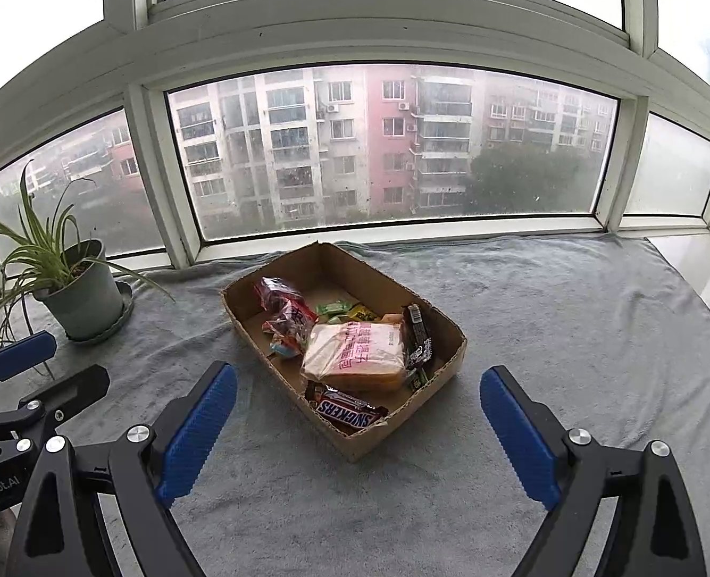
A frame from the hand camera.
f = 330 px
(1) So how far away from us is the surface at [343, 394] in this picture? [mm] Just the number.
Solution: 301
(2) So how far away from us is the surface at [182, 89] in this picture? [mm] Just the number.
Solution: 367
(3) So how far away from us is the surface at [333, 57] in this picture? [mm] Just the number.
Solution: 360
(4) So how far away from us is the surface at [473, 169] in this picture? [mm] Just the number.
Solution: 517
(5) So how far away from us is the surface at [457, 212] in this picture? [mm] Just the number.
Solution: 568
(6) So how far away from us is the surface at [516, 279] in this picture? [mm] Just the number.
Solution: 470
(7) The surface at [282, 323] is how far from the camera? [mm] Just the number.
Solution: 348
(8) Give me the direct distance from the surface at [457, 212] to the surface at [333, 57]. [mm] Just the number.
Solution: 345
